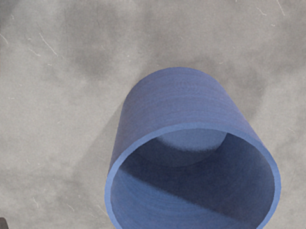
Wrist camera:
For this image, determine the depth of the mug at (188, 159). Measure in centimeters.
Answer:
It's 23 cm away.
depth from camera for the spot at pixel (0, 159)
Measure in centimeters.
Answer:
I'd say 23 cm.
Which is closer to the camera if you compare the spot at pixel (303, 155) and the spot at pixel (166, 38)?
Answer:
The spot at pixel (166, 38), by the look of it.
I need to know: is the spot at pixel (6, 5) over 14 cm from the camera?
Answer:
Yes.
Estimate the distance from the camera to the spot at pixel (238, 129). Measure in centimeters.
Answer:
I'd estimate 12 cm.
